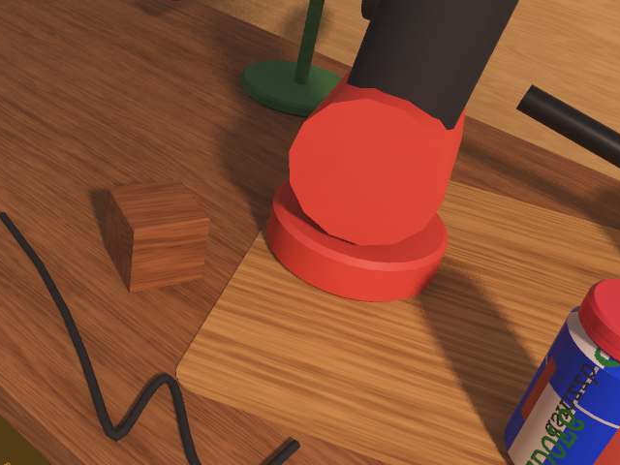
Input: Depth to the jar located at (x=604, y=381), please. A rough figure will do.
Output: That's 31 cm.
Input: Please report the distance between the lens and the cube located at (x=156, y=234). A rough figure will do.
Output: Somewhere near 41 cm.
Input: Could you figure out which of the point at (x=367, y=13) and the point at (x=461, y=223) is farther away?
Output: The point at (x=367, y=13) is the farther one.
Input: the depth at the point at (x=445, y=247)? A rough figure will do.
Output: 49 cm, roughly.
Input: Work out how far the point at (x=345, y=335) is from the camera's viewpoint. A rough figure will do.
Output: That's 43 cm.
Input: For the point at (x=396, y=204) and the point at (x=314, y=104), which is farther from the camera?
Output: The point at (x=314, y=104) is the farther one.
